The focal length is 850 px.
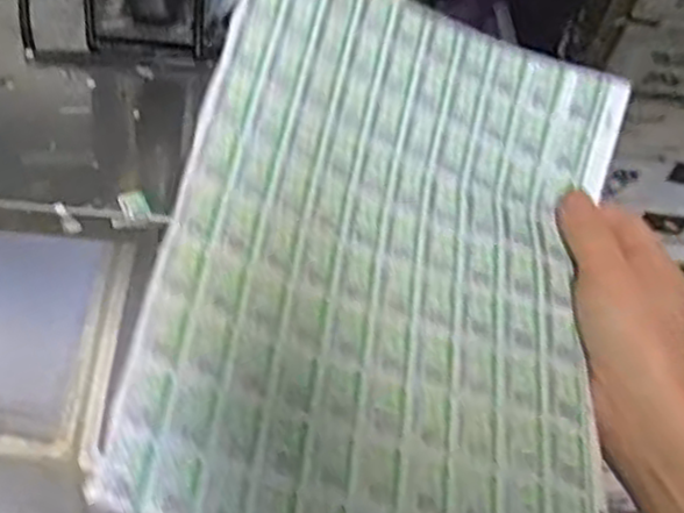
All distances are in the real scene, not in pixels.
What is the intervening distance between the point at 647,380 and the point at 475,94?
162 mm

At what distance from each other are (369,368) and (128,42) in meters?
0.373

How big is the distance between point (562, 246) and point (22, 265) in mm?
851

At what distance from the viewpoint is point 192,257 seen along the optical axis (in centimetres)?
35.7

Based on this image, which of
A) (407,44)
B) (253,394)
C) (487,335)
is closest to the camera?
(253,394)

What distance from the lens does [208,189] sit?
14.64 inches

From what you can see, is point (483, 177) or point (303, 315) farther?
point (483, 177)

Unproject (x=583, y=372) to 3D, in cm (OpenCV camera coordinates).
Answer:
(10.5, 5.2, 42.0)

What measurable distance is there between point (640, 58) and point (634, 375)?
243 millimetres

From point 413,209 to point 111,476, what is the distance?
19.8 cm

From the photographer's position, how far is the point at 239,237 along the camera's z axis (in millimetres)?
372

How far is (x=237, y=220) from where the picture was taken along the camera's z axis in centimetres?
37.4

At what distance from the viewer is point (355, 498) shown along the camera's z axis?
0.351 m

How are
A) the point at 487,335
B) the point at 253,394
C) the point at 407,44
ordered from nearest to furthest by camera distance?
the point at 253,394 < the point at 487,335 < the point at 407,44

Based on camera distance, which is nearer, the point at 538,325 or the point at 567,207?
the point at 538,325

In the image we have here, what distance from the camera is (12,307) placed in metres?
1.107

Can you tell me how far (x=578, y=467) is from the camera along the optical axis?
15.36 inches

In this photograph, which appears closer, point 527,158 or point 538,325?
point 538,325

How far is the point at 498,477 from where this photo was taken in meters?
0.376

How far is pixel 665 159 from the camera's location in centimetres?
64.9

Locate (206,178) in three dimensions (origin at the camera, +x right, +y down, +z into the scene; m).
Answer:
(-0.061, -0.035, 0.373)

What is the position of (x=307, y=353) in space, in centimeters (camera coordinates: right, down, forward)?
(-1.7, 4.1, 37.2)

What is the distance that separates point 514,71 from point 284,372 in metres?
0.219
